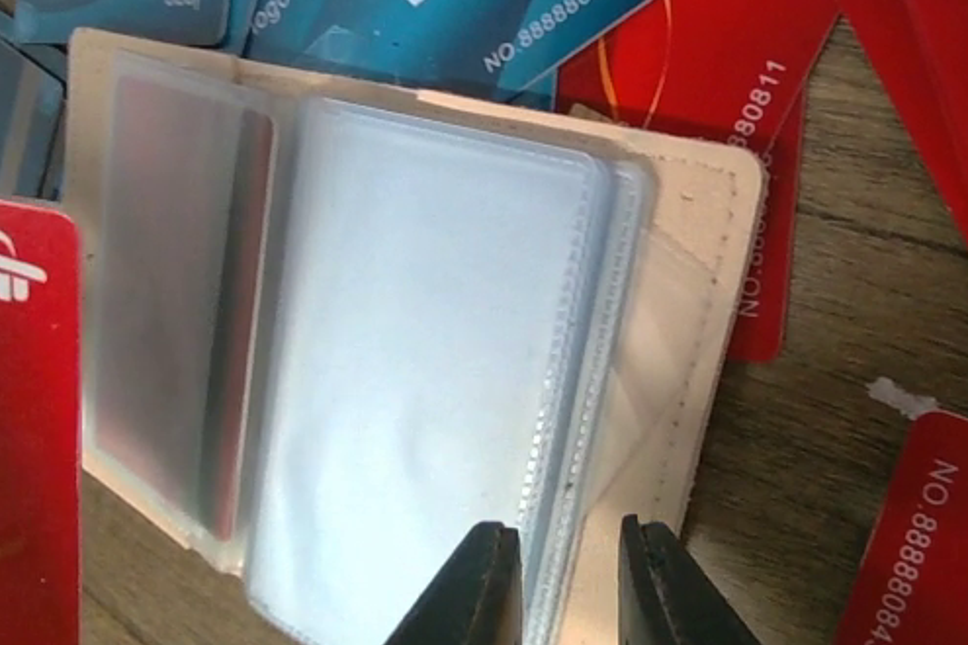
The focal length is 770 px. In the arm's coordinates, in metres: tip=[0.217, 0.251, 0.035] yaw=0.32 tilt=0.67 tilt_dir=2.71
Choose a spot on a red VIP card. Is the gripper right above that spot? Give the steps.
Red VIP card: at (4, 255)
Spot straight below the gripper: (626, 532)
Error right in the image ~ -0.072 m
Error up in the image ~ 0.039 m
Image right, in the arm's axes = (cos(yaw), sin(yaw)) = (cos(0.32), sin(0.32)) = (0.949, 0.315)
Image up, in the arm's axes = (-sin(yaw), cos(yaw)) = (-0.315, 0.949)
Move = error right * image right + error up * image up = -0.072 * (0.949, 0.315) + 0.039 * (-0.315, 0.949) = (-0.081, 0.014) m
Goal = tip + move = (0.217, 0.251) + (-0.081, 0.014) = (0.136, 0.265) m
Distance to move = sqrt((-0.081)**2 + 0.014**2) = 0.082 m
Lined up (within 0.02 m)? 0.082 >= 0.02, so no
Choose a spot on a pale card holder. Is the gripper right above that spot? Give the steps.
Pale card holder: at (349, 253)
Spot straight below the gripper: (626, 532)
Error right in the image ~ -0.048 m
Error up in the image ~ 0.041 m
Image right, in the arm's axes = (cos(yaw), sin(yaw)) = (cos(0.32), sin(0.32)) = (0.949, 0.315)
Image up, in the arm's axes = (-sin(yaw), cos(yaw)) = (-0.315, 0.949)
Move = error right * image right + error up * image up = -0.048 * (0.949, 0.315) + 0.041 * (-0.315, 0.949) = (-0.058, 0.024) m
Goal = tip + move = (0.217, 0.251) + (-0.058, 0.024) = (0.159, 0.275) m
Distance to move = sqrt((-0.058)**2 + 0.024**2) = 0.063 m
Lined up (within 0.02 m)? 0.063 >= 0.02, so no
